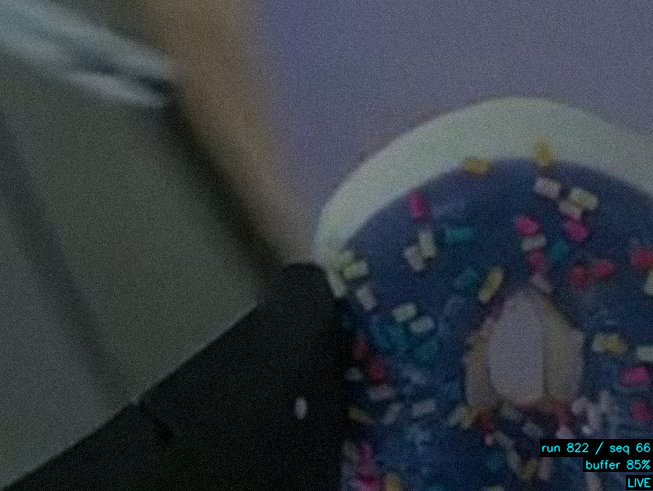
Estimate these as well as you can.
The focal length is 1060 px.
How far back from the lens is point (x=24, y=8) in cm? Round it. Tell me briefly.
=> Point (x=24, y=8) is at a depth of 30cm.
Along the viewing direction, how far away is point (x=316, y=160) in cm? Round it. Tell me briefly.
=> From the viewpoint of this photo, point (x=316, y=160) is 21cm away.
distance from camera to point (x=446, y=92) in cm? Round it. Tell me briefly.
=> From the lens, point (x=446, y=92) is about 20cm away.
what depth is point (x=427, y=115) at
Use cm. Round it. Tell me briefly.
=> Point (x=427, y=115) lies at roughly 20cm from the camera.
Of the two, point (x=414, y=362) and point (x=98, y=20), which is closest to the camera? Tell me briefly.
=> Between point (x=414, y=362) and point (x=98, y=20), the lens is nearest to point (x=414, y=362).
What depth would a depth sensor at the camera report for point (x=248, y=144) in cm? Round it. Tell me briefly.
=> The distance between the lens and point (x=248, y=144) is 27cm.
